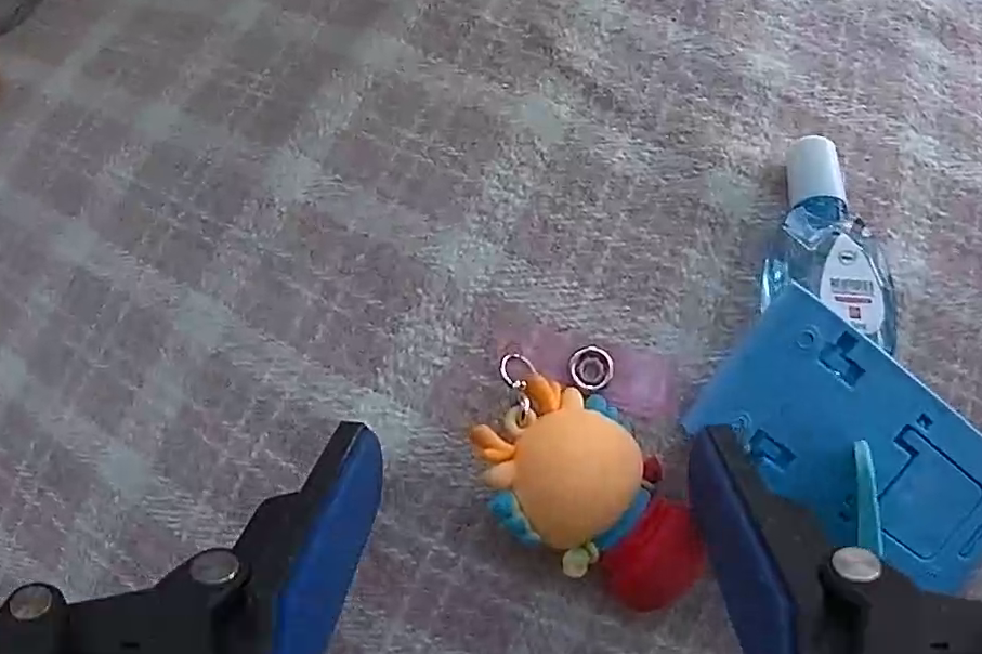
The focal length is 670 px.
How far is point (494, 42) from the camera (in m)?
0.166
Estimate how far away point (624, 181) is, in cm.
15.2
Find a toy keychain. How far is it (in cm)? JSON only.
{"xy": [571, 476], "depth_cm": 11.1}
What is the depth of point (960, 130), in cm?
16.1
